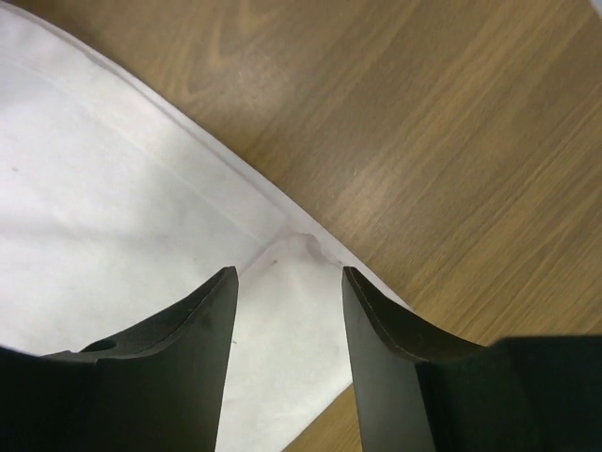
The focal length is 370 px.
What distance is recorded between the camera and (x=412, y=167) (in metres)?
0.20

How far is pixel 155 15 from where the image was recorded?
0.16 metres

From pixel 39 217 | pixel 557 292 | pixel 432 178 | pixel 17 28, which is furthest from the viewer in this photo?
pixel 557 292

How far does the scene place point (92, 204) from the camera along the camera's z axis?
175 millimetres

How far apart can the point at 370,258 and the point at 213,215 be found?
0.09 meters

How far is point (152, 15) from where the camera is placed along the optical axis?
0.16 m

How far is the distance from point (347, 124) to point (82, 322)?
6.66 inches

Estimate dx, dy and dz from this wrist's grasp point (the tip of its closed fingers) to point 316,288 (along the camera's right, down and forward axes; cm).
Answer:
(1.3, 1.4, 5.5)

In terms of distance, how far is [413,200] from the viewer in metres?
0.20

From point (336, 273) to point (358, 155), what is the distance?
0.212 ft

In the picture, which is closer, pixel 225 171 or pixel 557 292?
pixel 225 171

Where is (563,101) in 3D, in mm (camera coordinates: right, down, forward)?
(145, -70, 203)

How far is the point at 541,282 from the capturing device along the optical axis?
0.753ft

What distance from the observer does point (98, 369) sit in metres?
0.05

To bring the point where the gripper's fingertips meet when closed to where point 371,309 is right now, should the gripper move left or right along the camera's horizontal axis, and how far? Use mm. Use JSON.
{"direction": "right", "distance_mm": 24}

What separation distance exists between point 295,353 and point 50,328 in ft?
0.42

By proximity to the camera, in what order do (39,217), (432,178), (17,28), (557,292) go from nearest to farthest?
(17,28) → (39,217) → (432,178) → (557,292)

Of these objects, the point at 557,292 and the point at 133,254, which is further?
the point at 557,292

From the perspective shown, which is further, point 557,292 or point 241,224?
point 557,292

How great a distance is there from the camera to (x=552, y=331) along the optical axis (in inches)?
9.46

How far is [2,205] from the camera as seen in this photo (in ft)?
0.56

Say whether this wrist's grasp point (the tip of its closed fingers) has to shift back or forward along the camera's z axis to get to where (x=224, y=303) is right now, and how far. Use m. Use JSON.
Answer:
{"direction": "back", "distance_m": 0.024}

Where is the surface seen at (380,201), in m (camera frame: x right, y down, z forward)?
(0.041, -0.014, 0.200)

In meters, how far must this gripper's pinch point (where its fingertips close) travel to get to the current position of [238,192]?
0.06

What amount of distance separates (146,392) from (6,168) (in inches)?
6.20

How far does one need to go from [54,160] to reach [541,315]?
0.954 ft

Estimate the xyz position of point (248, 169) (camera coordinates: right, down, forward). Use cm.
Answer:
(-2.7, -2.9, 18.3)
